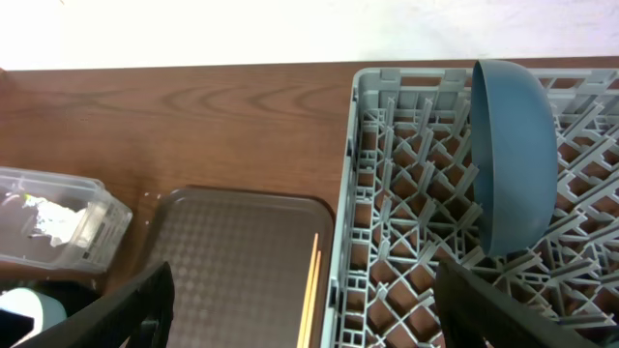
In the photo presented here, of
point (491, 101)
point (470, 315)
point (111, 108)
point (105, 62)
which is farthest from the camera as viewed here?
point (105, 62)

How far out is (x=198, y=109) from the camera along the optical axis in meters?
0.639

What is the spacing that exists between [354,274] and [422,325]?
0.102 metres

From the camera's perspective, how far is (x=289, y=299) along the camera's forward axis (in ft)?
1.418

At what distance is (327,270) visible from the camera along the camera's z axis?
43.9 cm

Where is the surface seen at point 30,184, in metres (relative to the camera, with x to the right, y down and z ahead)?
(-0.486, 0.021, 0.548)

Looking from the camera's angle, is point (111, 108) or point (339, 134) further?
point (111, 108)

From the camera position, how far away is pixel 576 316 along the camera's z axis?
35.5cm

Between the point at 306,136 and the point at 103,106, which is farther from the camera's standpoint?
the point at 103,106

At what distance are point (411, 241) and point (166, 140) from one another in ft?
1.579

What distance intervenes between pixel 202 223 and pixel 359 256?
0.255 m

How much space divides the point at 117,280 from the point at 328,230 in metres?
0.338

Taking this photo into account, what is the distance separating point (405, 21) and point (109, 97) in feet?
2.108

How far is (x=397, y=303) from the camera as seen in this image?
408 millimetres

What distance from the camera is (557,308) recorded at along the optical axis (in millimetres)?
370

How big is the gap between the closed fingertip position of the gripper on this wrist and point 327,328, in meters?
0.260

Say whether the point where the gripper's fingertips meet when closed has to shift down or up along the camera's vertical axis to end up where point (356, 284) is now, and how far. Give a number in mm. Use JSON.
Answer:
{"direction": "down", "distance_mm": 115}

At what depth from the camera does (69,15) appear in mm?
636

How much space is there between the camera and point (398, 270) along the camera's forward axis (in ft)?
1.394

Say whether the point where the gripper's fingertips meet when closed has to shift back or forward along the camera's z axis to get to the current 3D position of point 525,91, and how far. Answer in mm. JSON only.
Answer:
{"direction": "forward", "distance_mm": 154}

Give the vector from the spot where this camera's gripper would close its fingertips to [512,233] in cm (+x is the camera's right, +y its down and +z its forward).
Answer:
(17.0, 1.6, 16.2)

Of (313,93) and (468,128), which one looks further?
(313,93)

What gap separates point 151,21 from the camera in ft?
2.035

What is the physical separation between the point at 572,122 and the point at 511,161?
365 millimetres

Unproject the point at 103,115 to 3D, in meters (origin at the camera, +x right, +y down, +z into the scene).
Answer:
(-0.440, -0.123, 0.674)

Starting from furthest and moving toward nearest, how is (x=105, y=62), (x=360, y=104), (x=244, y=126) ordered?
(x=105, y=62)
(x=244, y=126)
(x=360, y=104)

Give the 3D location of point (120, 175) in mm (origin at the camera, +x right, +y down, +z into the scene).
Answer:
(-350, 6, 587)
